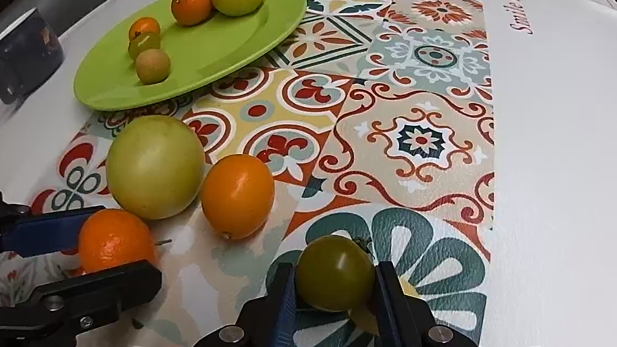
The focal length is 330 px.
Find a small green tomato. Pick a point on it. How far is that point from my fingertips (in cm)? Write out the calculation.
Where the fingertips would meet: at (337, 274), depth ≈ 12.9 cm
Small green tomato: at (335, 280), depth ≈ 10.5 cm
Ahead = object depth - fingertip depth = 10.5 - 12.9 = -2.4 cm
Right of the fingertips ≈ -0.1 cm
Down from the fingertips ≈ -0.5 cm
Distance = sqrt(ahead^2 + right^2 + down^2) = sqrt((-2.4)^2 + (-0.1)^2 + (-0.5)^2) = 2.5 cm
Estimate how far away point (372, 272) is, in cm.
11.2
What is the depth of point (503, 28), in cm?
25.6
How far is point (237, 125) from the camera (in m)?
0.189
